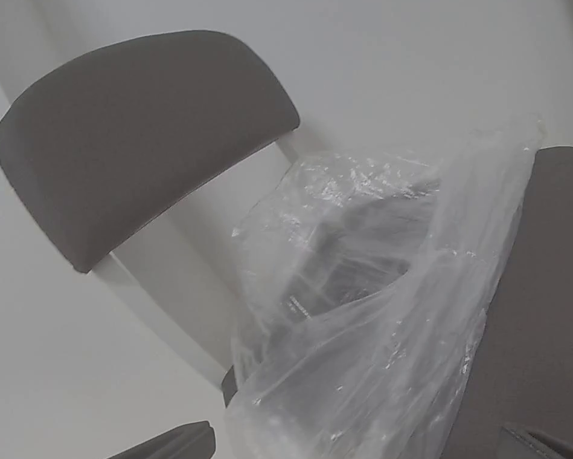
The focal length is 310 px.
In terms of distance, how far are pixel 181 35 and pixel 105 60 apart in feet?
0.398

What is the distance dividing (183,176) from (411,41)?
1.939 ft

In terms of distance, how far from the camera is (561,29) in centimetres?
61.9

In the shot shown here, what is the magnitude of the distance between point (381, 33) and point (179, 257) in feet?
2.022

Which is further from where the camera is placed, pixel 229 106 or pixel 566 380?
pixel 229 106

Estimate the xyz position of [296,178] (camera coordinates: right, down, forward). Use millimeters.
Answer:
(9, -54, 333)

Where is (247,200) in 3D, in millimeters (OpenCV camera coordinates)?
(-80, -60, 650)

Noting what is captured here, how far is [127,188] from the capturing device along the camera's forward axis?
299 mm

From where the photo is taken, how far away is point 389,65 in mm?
625

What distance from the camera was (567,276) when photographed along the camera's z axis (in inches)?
5.91

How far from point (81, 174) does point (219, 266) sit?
0.429m

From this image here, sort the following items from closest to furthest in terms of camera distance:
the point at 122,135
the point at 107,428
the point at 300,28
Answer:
the point at 122,135
the point at 107,428
the point at 300,28

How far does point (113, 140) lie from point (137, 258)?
0.594 feet

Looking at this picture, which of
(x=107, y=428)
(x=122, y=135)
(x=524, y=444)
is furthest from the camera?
(x=107, y=428)

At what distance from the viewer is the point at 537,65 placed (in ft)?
2.117

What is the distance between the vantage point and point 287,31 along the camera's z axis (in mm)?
592

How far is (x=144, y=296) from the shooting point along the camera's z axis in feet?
0.990

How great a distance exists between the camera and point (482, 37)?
619 mm

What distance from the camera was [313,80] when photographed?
2.037ft

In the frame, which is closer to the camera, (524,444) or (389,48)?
(524,444)

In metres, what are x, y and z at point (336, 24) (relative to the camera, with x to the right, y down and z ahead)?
(0.086, -0.432, 0.596)

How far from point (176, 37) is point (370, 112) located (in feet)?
1.368

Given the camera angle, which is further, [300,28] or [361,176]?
[300,28]
